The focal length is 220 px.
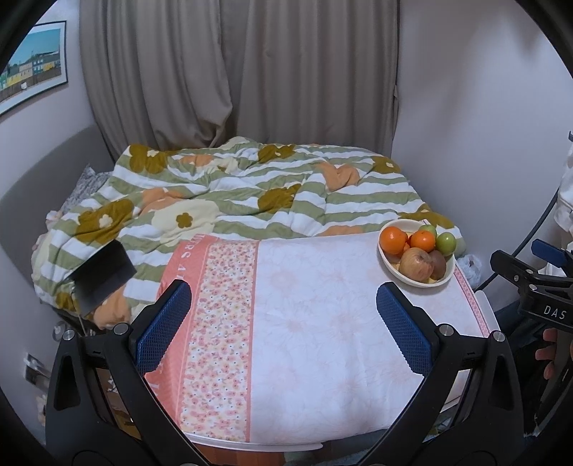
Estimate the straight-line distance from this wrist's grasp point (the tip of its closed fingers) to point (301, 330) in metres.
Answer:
0.254

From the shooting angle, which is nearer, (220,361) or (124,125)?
(220,361)

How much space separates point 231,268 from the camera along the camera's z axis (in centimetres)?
43.3

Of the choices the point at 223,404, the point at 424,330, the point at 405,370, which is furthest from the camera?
the point at 405,370

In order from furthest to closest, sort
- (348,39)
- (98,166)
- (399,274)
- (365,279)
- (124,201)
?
1. (98,166)
2. (348,39)
3. (124,201)
4. (365,279)
5. (399,274)

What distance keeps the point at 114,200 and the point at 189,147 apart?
0.658 m

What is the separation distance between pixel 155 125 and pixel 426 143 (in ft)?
5.419

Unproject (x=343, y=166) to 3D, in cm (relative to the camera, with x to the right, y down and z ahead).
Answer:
(30.0, -27.2, 109.6)

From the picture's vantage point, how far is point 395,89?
3.763 ft

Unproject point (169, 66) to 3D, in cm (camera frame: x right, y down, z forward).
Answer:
(-69.0, -91.6, 94.8)

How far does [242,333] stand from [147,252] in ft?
1.920

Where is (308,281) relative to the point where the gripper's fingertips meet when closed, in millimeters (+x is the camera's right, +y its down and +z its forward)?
(46, 84, 281)

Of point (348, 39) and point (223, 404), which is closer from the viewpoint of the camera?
point (223, 404)

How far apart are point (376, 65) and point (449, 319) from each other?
1485mm

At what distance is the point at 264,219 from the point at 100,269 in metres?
0.693

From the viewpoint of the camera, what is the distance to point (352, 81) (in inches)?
47.97

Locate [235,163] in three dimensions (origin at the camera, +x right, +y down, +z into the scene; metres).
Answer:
(-0.263, -0.296, 1.130)

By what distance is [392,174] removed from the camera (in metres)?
1.083

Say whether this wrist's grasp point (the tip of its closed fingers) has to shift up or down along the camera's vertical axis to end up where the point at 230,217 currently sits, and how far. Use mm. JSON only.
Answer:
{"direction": "up", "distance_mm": 44}

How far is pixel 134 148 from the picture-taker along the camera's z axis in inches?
37.78

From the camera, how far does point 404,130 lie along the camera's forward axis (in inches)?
46.68

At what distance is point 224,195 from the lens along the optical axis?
929 millimetres

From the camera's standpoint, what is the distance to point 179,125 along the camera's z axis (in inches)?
47.64

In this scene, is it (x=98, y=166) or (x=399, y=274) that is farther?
(x=98, y=166)

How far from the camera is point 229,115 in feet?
3.946

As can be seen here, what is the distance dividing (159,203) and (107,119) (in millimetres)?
976

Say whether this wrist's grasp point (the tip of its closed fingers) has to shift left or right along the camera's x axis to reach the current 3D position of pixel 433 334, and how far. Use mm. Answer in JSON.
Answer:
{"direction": "right", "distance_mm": 57}
